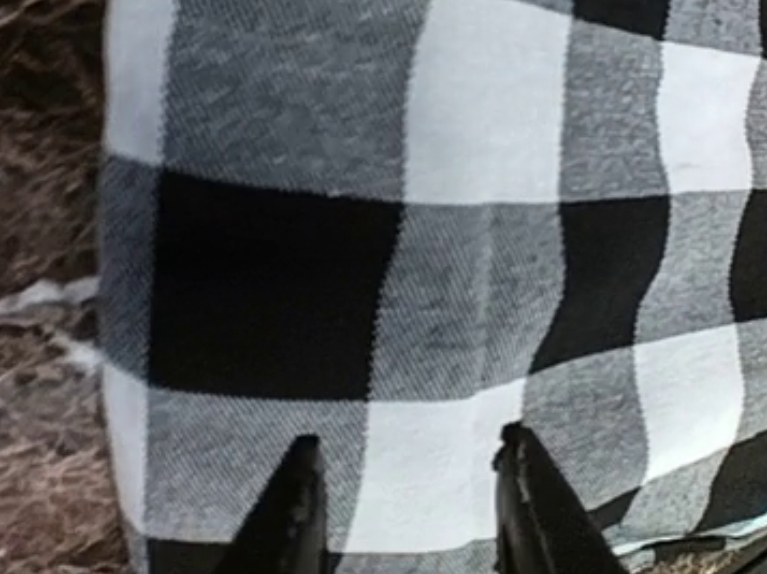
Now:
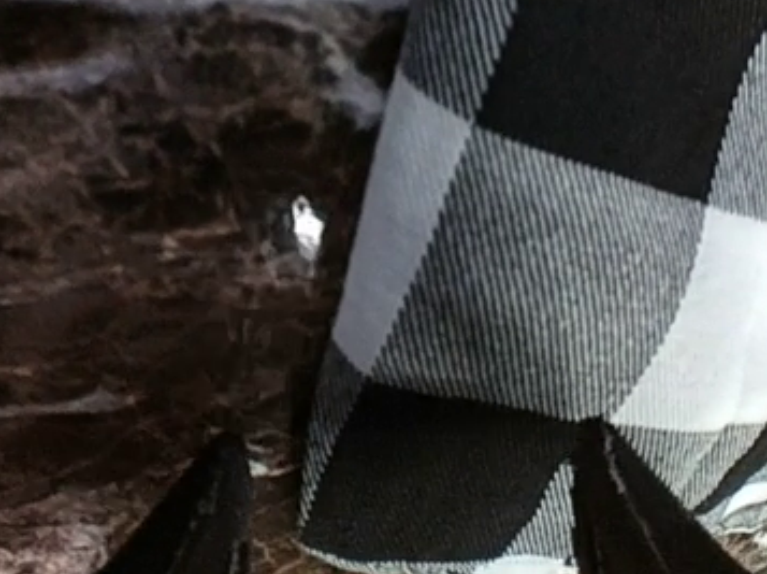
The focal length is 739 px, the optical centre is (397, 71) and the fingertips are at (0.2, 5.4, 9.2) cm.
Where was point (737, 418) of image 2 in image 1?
[482, 534]
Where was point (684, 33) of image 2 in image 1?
[311, 283]
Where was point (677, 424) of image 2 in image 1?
[416, 542]
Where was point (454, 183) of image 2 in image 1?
[147, 414]
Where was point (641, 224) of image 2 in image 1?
[299, 428]
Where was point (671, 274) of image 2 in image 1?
[344, 455]
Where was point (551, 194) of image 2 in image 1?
[220, 419]
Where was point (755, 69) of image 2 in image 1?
[391, 293]
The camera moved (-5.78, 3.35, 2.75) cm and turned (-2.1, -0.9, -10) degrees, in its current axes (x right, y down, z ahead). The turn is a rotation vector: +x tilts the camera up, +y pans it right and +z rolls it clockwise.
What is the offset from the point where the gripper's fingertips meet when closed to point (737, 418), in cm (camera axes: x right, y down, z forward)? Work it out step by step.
In image 1: (482, 534)
Lens distortion: too large to triangulate
Estimated depth ≈ 11.8 cm
Right of the camera ≈ 6.4 cm
Down from the camera ≈ 6.5 cm
Offset = (right, down, depth) - fingertips = (6.4, 6.5, 11.8) - (0.2, 5.4, 9.2) = (6.2, 1.1, 2.6) cm
Is that point where the fingertips would close? no
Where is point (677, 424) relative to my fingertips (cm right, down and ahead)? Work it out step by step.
In image 1: (416, 542)
Lens distortion: too large to triangulate
Estimated depth ≈ 10.7 cm
Right of the camera ≈ 4.7 cm
Down from the camera ≈ 5.9 cm
Offset = (right, down, depth) - fingertips = (4.7, 5.9, 10.7) - (0.2, 5.4, 9.2) = (4.5, 0.5, 1.5) cm
Is that point where the fingertips would close? maybe
